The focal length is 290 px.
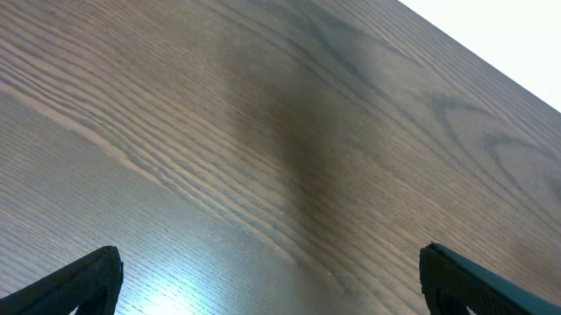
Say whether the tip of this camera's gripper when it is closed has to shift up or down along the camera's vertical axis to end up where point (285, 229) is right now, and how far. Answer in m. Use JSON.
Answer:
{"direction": "down", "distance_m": 0.042}

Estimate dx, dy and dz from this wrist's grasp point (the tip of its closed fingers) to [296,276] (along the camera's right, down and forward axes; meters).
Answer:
(0.016, 0.089, 0.201)

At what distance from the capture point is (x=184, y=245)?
0.917ft

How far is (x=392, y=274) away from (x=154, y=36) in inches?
14.55

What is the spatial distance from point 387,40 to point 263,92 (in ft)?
0.59

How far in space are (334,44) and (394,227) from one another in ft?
0.75

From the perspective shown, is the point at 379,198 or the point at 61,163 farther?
the point at 379,198

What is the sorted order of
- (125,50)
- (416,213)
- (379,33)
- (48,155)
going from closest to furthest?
(48,155) → (125,50) → (416,213) → (379,33)

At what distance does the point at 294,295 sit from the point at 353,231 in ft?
0.30

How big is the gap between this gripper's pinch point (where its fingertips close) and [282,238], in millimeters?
210

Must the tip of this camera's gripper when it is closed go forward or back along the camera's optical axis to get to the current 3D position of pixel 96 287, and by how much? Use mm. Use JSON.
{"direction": "back", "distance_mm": 21}

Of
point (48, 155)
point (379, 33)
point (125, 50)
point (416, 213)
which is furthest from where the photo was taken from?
point (379, 33)

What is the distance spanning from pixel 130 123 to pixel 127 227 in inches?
4.06

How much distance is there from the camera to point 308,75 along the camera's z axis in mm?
333

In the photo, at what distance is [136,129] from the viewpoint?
0.941 feet

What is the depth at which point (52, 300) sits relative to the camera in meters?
0.06

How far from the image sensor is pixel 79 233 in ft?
0.86

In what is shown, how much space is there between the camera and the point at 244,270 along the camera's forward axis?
28.7 cm

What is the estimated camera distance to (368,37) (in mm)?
357

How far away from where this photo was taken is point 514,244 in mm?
354

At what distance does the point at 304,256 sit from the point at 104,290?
244 mm

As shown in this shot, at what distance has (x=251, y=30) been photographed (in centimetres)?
32.8

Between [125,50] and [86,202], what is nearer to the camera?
[86,202]

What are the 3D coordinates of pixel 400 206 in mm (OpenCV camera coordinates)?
(138, 56, 331)

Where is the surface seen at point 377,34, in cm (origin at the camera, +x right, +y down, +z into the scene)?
(12.1, -15.8, 36.1)

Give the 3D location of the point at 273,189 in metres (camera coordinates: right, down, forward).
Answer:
(-0.010, 0.034, 0.305)

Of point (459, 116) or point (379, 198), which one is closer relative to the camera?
point (379, 198)
